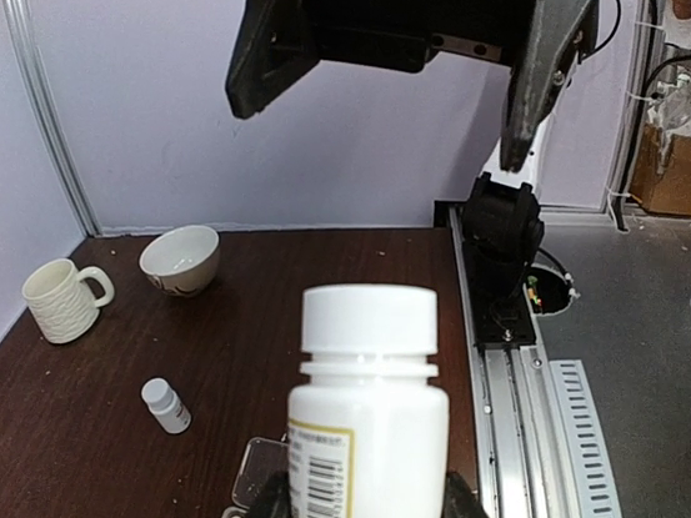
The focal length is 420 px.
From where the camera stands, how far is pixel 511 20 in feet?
0.459

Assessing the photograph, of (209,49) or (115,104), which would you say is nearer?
(209,49)

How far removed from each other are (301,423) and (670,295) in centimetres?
59.9

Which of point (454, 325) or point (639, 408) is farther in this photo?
point (454, 325)

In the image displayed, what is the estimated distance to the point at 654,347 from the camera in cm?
39.8

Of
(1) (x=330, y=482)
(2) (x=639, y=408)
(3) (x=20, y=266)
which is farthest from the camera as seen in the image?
(3) (x=20, y=266)

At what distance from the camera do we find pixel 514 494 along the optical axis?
0.302m

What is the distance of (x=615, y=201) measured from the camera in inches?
23.99

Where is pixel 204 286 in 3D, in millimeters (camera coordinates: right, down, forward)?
(-194, 37, 555)

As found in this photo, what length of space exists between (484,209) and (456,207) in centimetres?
26.7

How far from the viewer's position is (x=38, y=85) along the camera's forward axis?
607mm

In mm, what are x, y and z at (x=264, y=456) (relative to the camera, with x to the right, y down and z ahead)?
(-78, 185, 363)

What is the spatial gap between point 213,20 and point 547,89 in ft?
1.978

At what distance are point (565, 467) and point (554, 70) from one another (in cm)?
34.8

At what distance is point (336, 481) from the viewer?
67 millimetres

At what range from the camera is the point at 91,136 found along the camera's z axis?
2.237ft

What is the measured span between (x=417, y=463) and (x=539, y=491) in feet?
1.059

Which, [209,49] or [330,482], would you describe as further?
[209,49]

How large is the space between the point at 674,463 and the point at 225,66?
0.768 m

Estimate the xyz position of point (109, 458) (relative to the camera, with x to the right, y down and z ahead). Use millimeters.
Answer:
(-252, 207, 363)

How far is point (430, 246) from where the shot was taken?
0.604 meters

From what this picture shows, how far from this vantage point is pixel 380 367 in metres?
0.073

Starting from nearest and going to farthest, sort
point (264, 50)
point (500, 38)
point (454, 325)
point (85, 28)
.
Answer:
point (264, 50) < point (500, 38) < point (454, 325) < point (85, 28)
